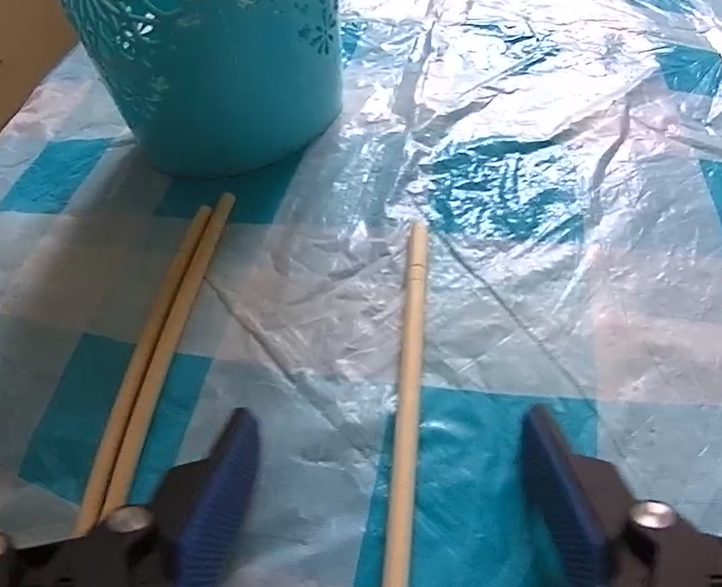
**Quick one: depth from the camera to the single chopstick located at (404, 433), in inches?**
5 inches.

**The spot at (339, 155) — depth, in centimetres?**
20 centimetres.

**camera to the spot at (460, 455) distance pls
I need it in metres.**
0.12 metres.

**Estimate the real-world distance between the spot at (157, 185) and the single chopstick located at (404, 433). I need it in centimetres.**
15 centimetres.

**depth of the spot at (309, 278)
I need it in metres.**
0.16 metres.

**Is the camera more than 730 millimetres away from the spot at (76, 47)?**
Nope.

